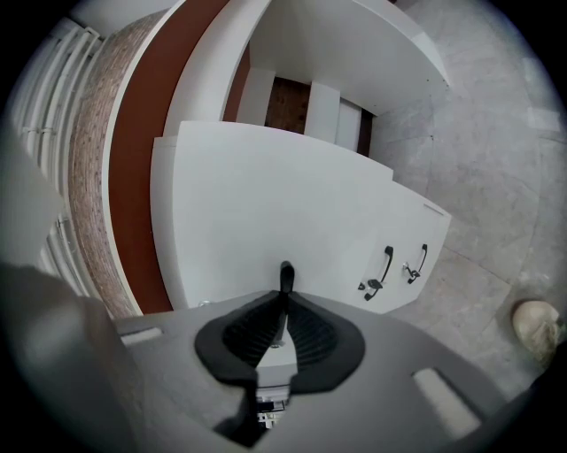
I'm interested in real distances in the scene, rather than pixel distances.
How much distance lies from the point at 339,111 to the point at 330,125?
120 mm

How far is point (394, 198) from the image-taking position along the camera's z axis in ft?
0.62

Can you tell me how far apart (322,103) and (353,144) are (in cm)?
29.6

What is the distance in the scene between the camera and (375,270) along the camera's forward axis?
22.0 cm

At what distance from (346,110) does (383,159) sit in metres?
0.36

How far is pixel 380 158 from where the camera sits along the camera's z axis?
0.63 m

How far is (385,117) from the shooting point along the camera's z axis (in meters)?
0.54

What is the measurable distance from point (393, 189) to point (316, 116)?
65.3 centimetres

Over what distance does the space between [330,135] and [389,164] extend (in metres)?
0.36

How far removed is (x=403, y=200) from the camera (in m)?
0.20

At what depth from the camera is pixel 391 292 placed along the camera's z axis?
0.26 metres

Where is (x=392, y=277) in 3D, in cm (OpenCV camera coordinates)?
(25.2, 12.0, 24.6)

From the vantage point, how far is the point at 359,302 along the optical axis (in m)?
0.24

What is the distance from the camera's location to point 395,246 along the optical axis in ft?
0.72

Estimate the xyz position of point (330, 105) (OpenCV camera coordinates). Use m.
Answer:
(0.261, -0.658, 0.567)

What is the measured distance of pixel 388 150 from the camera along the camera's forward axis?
564 millimetres

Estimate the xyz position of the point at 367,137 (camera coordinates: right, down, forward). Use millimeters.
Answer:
(530, -555, 675)
